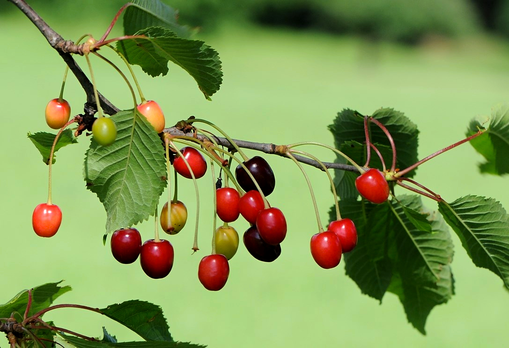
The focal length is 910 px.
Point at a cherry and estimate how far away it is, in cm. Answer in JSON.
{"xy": [157, 258], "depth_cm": 32.7}
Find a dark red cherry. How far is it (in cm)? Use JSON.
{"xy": [258, 174], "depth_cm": 34.1}
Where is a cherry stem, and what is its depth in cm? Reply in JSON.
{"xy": [197, 195], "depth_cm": 34.4}
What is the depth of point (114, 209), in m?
0.325
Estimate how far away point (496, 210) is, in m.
0.381
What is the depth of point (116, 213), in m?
0.325
